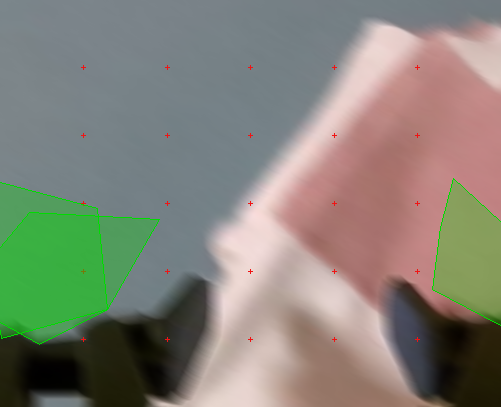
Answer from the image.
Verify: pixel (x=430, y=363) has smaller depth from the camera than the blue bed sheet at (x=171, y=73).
yes
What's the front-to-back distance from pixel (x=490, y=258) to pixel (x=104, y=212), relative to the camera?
approx. 8.8 centimeters
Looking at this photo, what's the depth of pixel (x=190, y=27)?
approx. 34.9 centimeters
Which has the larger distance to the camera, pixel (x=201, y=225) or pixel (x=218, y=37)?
pixel (x=218, y=37)
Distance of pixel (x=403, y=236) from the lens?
approx. 21.8 centimeters
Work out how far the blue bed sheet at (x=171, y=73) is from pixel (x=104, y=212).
approx. 9.8 centimeters
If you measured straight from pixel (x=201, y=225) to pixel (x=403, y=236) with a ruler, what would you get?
approx. 9.9 centimeters
